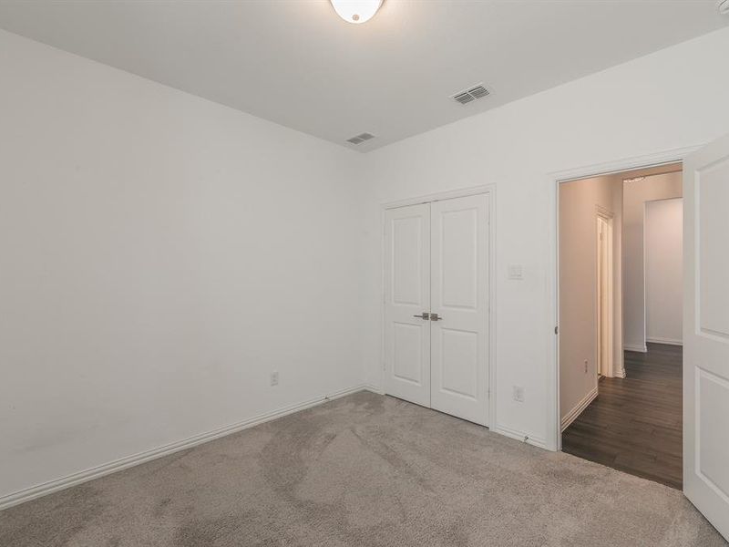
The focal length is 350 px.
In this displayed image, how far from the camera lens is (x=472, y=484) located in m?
2.31

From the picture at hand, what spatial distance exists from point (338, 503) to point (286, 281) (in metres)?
2.12

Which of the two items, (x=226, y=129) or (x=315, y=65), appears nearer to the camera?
(x=315, y=65)

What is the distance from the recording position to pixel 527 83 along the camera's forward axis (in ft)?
8.99

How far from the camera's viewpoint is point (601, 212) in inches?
167

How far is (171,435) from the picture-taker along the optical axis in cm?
290

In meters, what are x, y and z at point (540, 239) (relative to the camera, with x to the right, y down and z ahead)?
(1.47, -0.29, 2.86)

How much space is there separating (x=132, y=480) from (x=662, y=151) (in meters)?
4.26

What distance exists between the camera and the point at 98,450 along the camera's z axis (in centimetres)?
257

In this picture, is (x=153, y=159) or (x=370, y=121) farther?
(x=370, y=121)

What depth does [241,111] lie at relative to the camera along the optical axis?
335cm

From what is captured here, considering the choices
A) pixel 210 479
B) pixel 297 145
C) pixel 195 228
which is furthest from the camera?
pixel 297 145

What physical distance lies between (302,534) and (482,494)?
1.13 m

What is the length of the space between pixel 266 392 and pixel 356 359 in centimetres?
121

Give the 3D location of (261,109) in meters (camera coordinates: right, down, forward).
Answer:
(-0.96, -1.53, 3.30)

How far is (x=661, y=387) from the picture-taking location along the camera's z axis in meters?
4.23

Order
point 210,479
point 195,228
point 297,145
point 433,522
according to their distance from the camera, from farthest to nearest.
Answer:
1. point 297,145
2. point 195,228
3. point 210,479
4. point 433,522

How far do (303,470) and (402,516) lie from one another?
2.73ft

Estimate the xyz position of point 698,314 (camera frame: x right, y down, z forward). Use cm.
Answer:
(200, 24, 202)

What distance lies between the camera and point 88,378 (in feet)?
8.33

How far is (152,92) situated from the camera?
2.84 metres

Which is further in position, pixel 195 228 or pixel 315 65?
pixel 195 228

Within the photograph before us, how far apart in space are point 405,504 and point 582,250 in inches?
118
